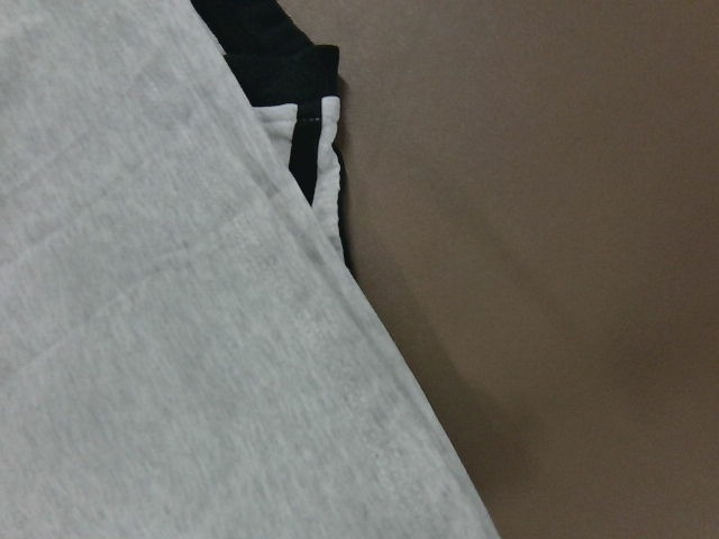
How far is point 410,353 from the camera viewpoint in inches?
7.36

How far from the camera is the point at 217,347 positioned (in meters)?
0.189

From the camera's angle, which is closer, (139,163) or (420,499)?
(420,499)

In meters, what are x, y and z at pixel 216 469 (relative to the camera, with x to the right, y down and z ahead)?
(-0.051, 0.072, 0.184)

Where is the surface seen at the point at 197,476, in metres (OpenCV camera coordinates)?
(-0.058, 0.074, 0.184)

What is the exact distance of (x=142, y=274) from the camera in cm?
19.7

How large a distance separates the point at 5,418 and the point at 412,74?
0.203 metres

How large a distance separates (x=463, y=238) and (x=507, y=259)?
17mm

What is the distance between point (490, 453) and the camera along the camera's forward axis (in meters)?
0.180

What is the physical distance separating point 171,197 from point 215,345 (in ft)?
0.196

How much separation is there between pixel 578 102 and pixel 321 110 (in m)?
0.095

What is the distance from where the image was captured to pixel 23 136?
0.211 meters

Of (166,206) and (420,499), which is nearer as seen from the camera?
(420,499)

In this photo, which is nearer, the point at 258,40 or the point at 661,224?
the point at 661,224

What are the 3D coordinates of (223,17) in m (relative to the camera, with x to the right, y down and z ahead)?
(-0.056, -0.102, 0.211)

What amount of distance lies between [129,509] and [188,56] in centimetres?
17.2

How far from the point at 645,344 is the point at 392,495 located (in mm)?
101

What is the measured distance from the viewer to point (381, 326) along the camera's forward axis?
184mm

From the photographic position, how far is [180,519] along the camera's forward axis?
0.183m

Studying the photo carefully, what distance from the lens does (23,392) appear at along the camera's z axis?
0.197 meters

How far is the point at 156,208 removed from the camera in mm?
200
